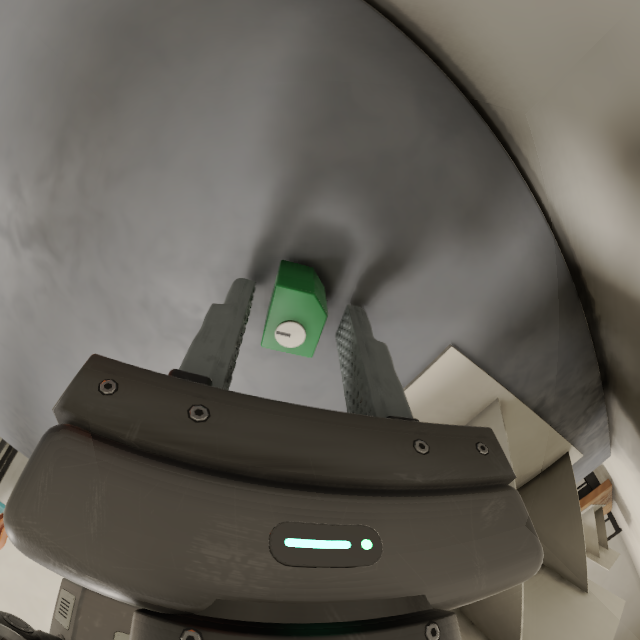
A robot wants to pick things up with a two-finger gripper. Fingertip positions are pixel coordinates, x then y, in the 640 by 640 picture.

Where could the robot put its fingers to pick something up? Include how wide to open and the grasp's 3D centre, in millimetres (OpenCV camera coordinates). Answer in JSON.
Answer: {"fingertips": [[250, 288], [341, 310]], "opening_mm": 49, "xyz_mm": [-12, -10, 156]}

